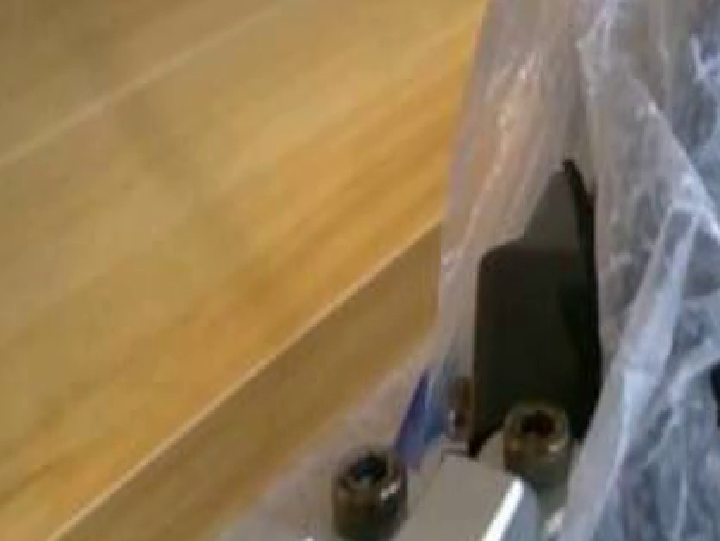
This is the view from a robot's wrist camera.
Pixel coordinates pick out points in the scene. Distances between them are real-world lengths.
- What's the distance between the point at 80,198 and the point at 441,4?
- 19.2 cm
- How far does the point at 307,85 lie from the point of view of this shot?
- 41.0 cm
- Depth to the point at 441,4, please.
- 44.5 cm
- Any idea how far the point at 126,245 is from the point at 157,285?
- 1.9 cm
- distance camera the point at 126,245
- 36.2 cm
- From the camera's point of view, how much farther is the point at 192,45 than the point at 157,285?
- 6.0 cm
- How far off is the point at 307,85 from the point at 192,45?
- 5.5 cm
